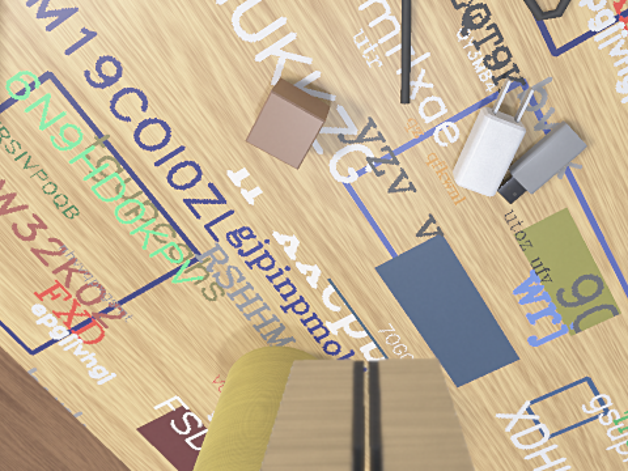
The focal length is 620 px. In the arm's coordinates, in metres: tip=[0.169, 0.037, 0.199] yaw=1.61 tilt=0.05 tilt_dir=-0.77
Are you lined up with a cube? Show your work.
Cube: pixel (288, 123)
Where the gripper would land: (382, 70)
Offset right in the picture ≈ -0.046 m
Offset up in the picture ≈ -0.020 m
Picture right, in the arm's axes = (cos(yaw), sin(yaw)) = (cos(1.61), sin(1.61)) = (-0.039, 0.999)
Picture up, in the arm's axes = (-sin(yaw), cos(yaw)) = (-0.999, -0.039)
Move = offset right × picture right + offset up × picture up = -0.046 × (-0.039, 0.999) + (-0.020) × (-0.999, -0.039) = (0.022, -0.045) m
Target = tip + move = (0.169, 0.037) + (0.022, -0.045) = (0.191, -0.008) m
Length of the move = √(0.022² + (-0.045)²) = 0.050 m
Lined up (within 0.02 m)? 0.050 ≥ 0.02, so no
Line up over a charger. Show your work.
Charger: pixel (491, 147)
Where the gripper would land: (382, 70)
Offset right in the picture ≈ 0.056 m
Offset up in the picture ≈ -0.034 m
Picture right, in the arm's axes = (cos(yaw), sin(yaw)) = (cos(1.61), sin(1.61)) = (-0.039, 0.999)
Picture up, in the arm's axes = (-sin(yaw), cos(yaw)) = (-0.999, -0.039)
Move = offset right × picture right + offset up × picture up = 0.056 × (-0.039, 0.999) + (-0.034) × (-0.999, -0.039) = (0.032, 0.057) m
Target = tip + move = (0.169, 0.037) + (0.032, 0.057) = (0.201, 0.094) m
Length of the move = √(0.032² + 0.057²) = 0.065 m
Lined up already (within 0.02 m)? 0.065 ≥ 0.02, so no
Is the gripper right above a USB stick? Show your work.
USB stick: pixel (542, 162)
Where the gripper would land: (382, 70)
Offset right in the picture ≈ 0.085 m
Offset up in the picture ≈ -0.046 m
Picture right, in the arm's axes = (cos(yaw), sin(yaw)) = (cos(1.61), sin(1.61)) = (-0.039, 0.999)
Picture up, in the arm's axes = (-sin(yaw), cos(yaw)) = (-0.999, -0.039)
Move = offset right × picture right + offset up × picture up = 0.085 × (-0.039, 0.999) + (-0.046) × (-0.999, -0.039) = (0.043, 0.087) m
Target = tip + move = (0.169, 0.037) + (0.043, 0.087) = (0.212, 0.124) m
Length of the move = √(0.043² + 0.087²) = 0.097 m
Lined up (within 0.02 m)? 0.097 ≥ 0.02, so no
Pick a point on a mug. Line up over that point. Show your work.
Mug: pixel (247, 410)
Where the gripper would land: (382, 70)
Offset right in the picture ≈ -0.074 m
Offset up in the picture ≈ -0.174 m
Picture right, in the arm's axes = (cos(yaw), sin(yaw)) = (cos(1.61), sin(1.61)) = (-0.039, 0.999)
Picture up, in the arm's axes = (-sin(yaw), cos(yaw)) = (-0.999, -0.039)
Move = offset right × picture right + offset up × picture up = -0.074 × (-0.039, 0.999) + (-0.174) × (-0.999, -0.039) = (0.177, -0.067) m
Target = tip + move = (0.169, 0.037) + (0.177, -0.067) = (0.346, -0.030) m
Length of the move = √(0.177² + (-0.067)²) = 0.189 m
Lined up already (within 0.02 m)? 0.189 ≥ 0.02, so no
